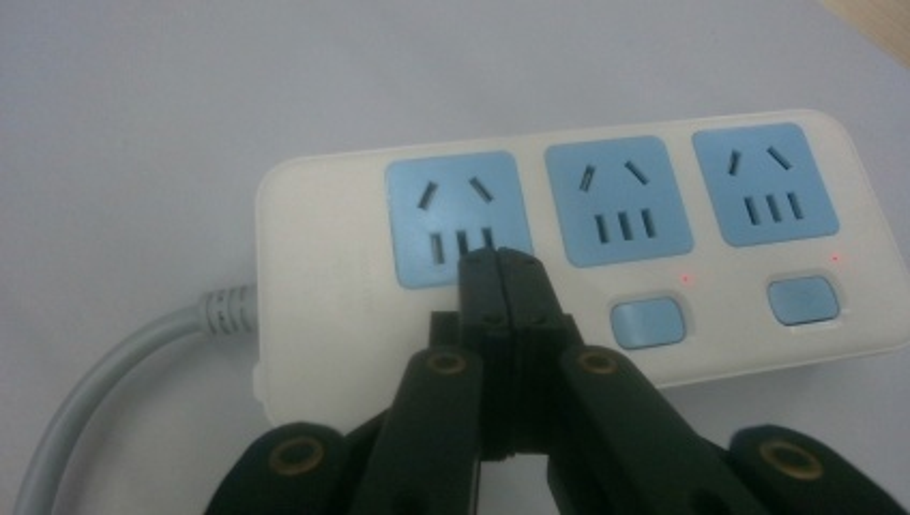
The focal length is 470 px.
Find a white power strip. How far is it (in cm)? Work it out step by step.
Position in the image: (580, 252)
Edges: (261, 301), (888, 231)
Apparent span = sqrt((888 - 261)^2 + (301 - 231)^2) = 631 px
Actual span: about 16.3 cm
Depth = focal length * actual span / apparent span = 470 * 16.3 / 631 = 12.1 cm
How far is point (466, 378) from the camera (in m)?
0.068
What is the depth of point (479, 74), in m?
0.167
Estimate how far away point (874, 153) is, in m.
0.167
